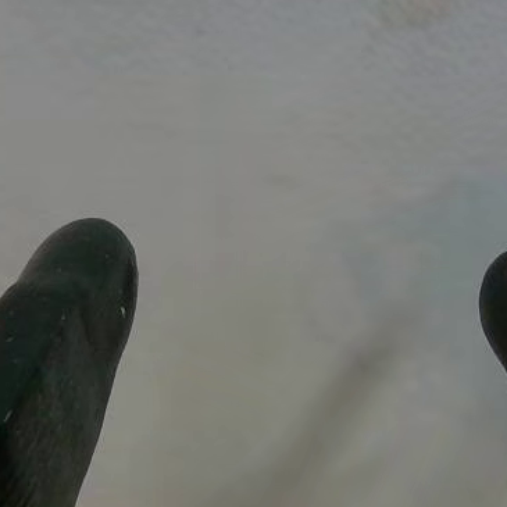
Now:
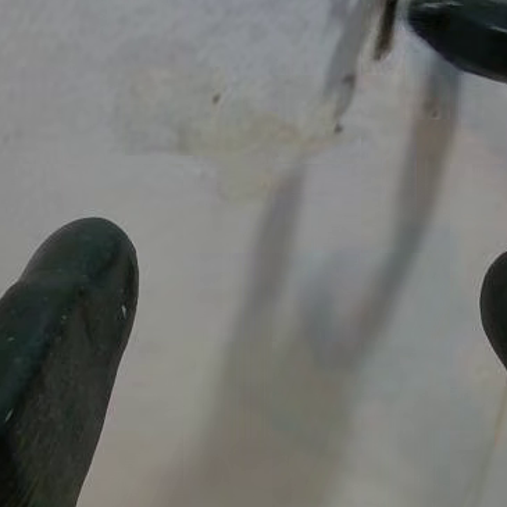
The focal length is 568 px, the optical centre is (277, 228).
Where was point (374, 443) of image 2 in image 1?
[478, 333]
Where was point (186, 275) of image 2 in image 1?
[334, 109]
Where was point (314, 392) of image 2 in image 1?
[433, 265]
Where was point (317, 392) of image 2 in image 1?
[435, 265]
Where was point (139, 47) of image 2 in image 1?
out of view
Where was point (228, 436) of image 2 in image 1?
[338, 296]
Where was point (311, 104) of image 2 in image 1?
out of view
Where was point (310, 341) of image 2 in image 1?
[442, 207]
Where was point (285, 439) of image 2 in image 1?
[392, 310]
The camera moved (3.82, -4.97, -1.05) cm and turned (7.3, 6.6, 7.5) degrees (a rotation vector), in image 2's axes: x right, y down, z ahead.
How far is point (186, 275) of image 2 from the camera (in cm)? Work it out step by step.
Match in image 1: (334, 109)
Lens distortion: small
Without the rotation = (334, 109) rotated by (-7.3, -6.6, -7.5) degrees = (257, 181)
Disparity in y = 181 - 275 = -94 px
Pixels from centre = 181 - 228 = -47 px
Depth = (focal length · move down - pixels from centre · move ahead) / disparity = (568 · (-4.97) - (-47) · (-1.05)) / (-94) = (-2822.96 - 49.35) / (-94) = -2872.31 / (-94) = 30.6 cm
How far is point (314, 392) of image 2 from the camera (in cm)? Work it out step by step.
Match in image 1: (433, 265)
Lens distortion: small
Without the rotation = (433, 265) rotated by (-7.3, -6.6, -7.5) degrees = (374, 320)
Disparity in y = 320 - 392 = -72 px
Pixels from centre = 320 - 228 = 92 px
Depth = (focal length · move down - pixels from centre · move ahead) / disparity = (568 · (-4.97) - 92 · (-1.05)) / (-72) = (-2822.96 - (-96.6)) / (-72) = -2726.36 / (-72) = 37.9 cm
